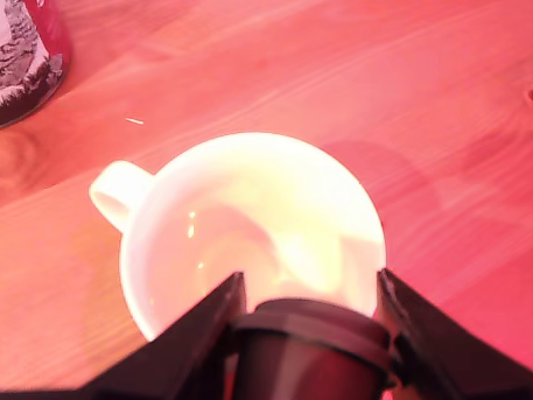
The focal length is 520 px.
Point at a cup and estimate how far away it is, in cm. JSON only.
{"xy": [263, 205], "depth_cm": 19.7}
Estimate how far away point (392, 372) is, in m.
0.097
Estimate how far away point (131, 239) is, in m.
0.158
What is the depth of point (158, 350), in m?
0.089
